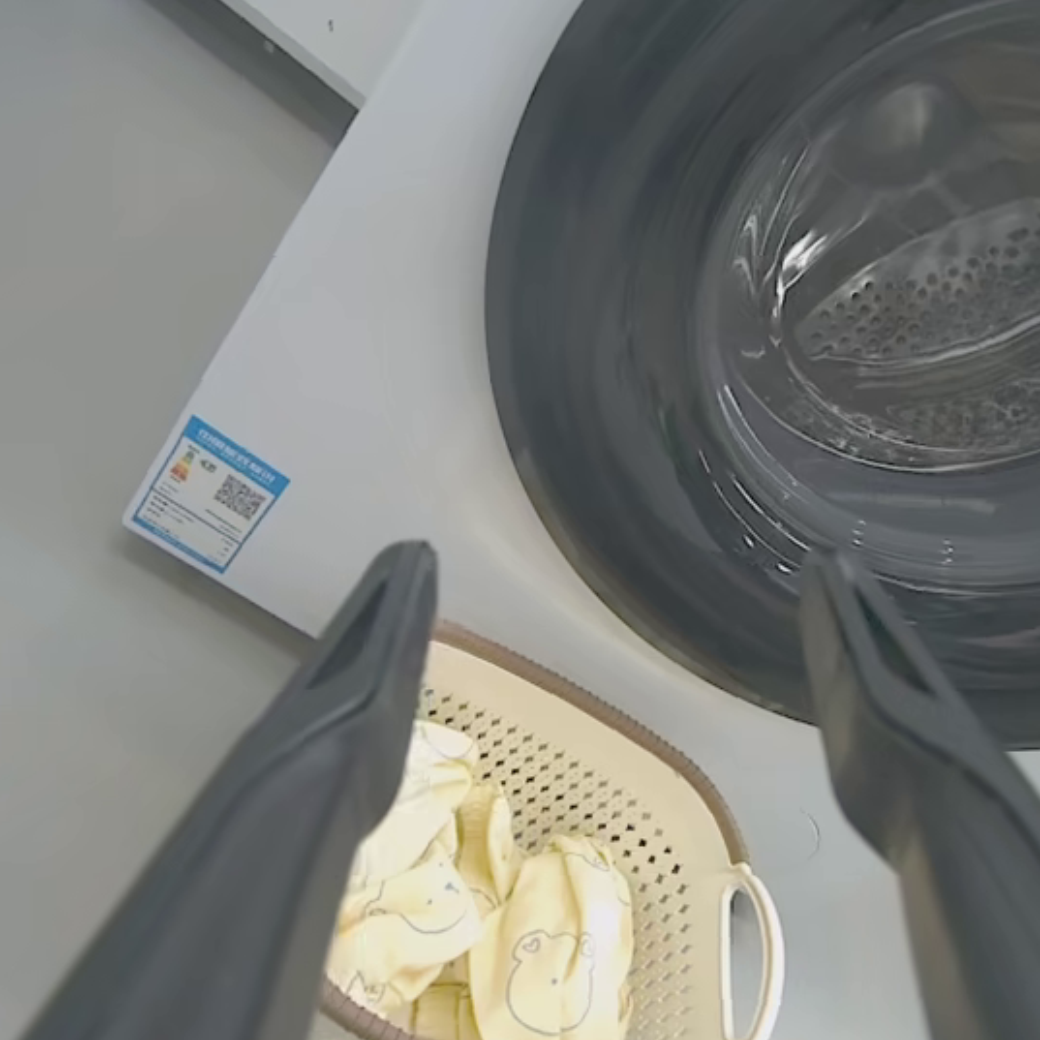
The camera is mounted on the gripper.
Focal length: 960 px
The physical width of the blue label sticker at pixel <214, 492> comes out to 6 centimeters.
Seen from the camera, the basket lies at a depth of 61 centimeters.
